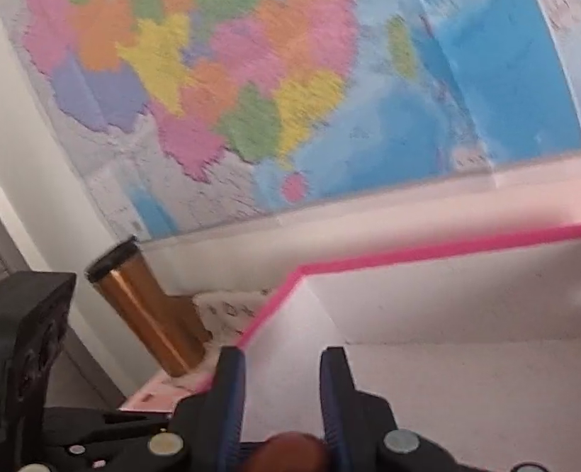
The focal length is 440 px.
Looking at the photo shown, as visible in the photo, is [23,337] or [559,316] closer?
[23,337]

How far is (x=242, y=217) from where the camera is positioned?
1.686 feet

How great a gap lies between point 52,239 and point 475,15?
1.235 m

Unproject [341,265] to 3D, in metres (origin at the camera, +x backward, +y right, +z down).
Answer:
(-0.385, 0.046, 0.026)

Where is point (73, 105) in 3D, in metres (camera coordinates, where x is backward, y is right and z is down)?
(-0.628, -0.353, -0.216)

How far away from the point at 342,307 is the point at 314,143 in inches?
6.19

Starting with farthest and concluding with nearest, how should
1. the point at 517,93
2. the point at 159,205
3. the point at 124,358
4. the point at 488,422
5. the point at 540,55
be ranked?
the point at 124,358, the point at 159,205, the point at 488,422, the point at 517,93, the point at 540,55

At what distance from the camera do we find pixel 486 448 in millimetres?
256

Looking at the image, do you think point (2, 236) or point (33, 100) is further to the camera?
point (2, 236)

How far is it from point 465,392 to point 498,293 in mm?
83

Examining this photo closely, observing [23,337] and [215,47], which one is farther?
[215,47]

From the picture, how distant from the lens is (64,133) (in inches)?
27.52

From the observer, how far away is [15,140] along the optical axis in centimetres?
92.8

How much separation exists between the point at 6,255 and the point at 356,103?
4.554 ft

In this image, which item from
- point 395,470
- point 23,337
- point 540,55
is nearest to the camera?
point 395,470

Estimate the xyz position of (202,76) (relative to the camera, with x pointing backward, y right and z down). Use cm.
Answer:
(-42.2, -8.9, -16.4)

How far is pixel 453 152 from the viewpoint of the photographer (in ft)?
1.016

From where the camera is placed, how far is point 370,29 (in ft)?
0.958

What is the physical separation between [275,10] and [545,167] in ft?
0.798

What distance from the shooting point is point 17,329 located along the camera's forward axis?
0.318 feet

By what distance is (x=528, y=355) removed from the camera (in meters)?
0.303

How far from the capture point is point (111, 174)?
0.669 metres

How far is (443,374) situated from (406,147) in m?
0.191
